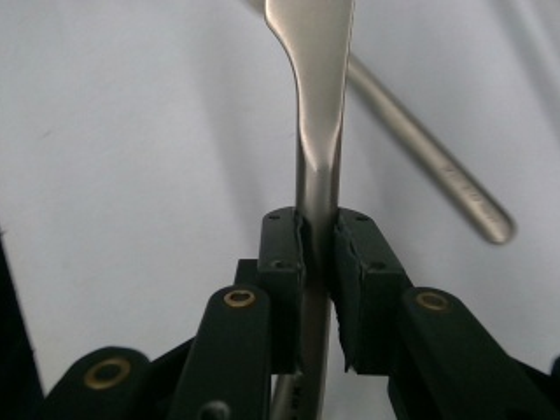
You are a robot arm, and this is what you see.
Query: distance camera point column 60, row 216
(A) 5.6 centimeters (B) 15.8 centimeters (C) 9.4 centimeters
Result: (B)
Query: How far into the scene is point column 193, row 179, counting from the camera?
(A) 27.7 centimeters (B) 9.1 centimeters (C) 48.4 centimeters (D) 15.9 centimeters
Result: (D)
Query: Estimate the true distance between point column 137, row 172 and point column 368, row 35.
(A) 31.1 centimeters (B) 11.5 centimeters (C) 7.0 centimeters (D) 18.9 centimeters
Result: (B)
Query: Camera distance of point column 137, row 172?
(A) 16.0 centimeters (B) 27.6 centimeters (C) 47.7 centimeters
Result: (A)
